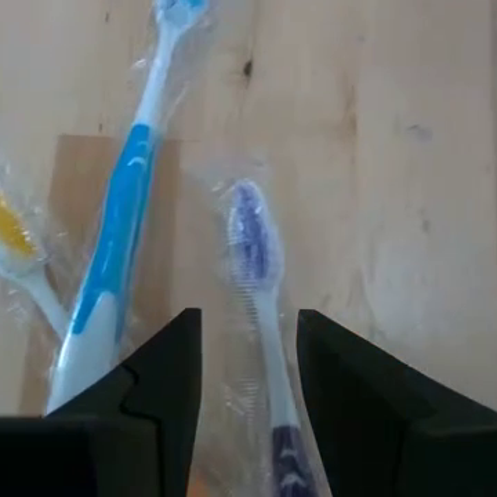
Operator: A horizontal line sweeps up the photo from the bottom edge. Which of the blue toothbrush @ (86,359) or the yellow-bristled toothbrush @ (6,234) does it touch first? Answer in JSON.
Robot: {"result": "the blue toothbrush"}
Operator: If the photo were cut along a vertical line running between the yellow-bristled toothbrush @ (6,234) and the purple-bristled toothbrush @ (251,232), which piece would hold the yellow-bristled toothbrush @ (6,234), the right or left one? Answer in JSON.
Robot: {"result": "left"}
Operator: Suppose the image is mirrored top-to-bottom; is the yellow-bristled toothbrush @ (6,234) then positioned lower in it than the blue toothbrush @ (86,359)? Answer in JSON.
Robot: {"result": "yes"}
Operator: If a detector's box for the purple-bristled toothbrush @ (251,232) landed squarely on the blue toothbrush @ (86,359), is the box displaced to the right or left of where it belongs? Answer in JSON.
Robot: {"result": "left"}
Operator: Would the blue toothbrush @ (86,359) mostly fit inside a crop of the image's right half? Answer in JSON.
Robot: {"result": "no"}
